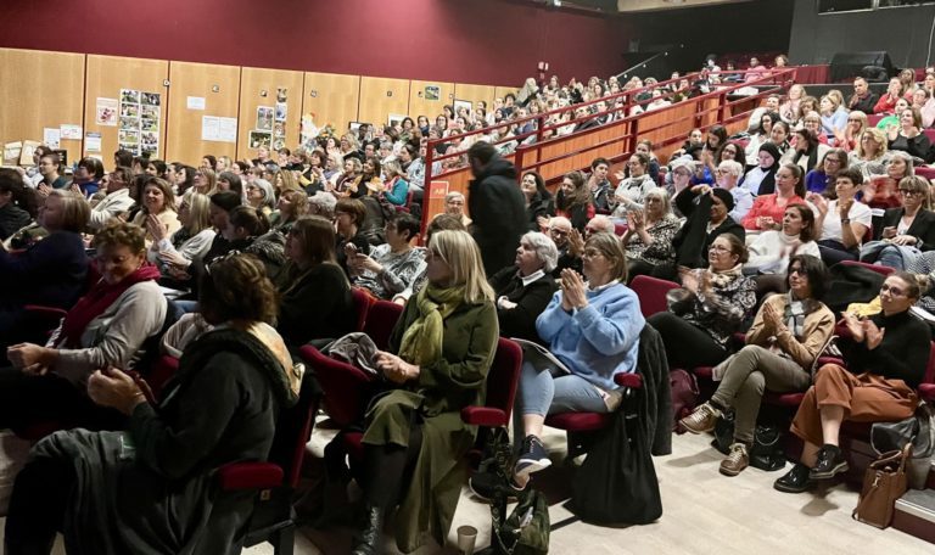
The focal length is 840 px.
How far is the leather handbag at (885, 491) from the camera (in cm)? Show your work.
Edge pixels: (907, 443), (879, 528)
Physical span: about 37.0 cm
Apparent span = sqrt((907 - 879)^2 + (528 - 443)^2) = 89 px
Depth = focal length * physical span / apparent span = 840 * 37.0 / 89 = 349.2 cm
